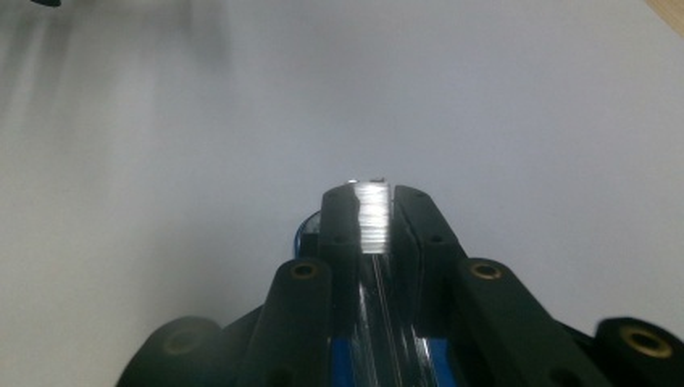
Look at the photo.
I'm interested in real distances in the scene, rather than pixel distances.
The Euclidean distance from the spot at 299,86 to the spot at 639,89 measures 19.8 centimeters.
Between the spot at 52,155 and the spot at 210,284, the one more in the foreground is the spot at 210,284.
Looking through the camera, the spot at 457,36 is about 23.0 centimeters away.
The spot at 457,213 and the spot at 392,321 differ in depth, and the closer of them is the spot at 392,321.
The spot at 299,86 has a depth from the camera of 20.6 centimeters.
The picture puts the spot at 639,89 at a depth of 20.2 centimeters.
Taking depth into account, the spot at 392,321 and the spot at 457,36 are 20.8 centimeters apart.
